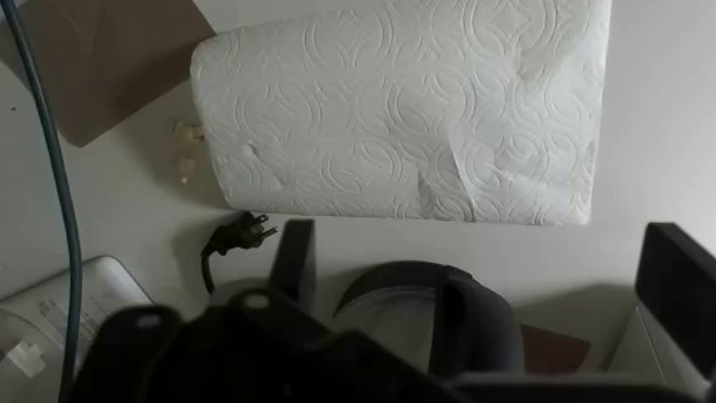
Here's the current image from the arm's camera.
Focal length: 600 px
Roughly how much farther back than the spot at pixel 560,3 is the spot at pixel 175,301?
19.3 centimetres
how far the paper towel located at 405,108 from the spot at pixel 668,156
19.1 centimetres
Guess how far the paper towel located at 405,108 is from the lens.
41.8 centimetres
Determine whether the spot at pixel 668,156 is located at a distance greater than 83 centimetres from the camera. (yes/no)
no
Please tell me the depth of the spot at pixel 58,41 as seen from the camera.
46.1 centimetres
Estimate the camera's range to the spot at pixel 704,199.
44.1 centimetres
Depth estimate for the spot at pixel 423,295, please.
47.1 centimetres
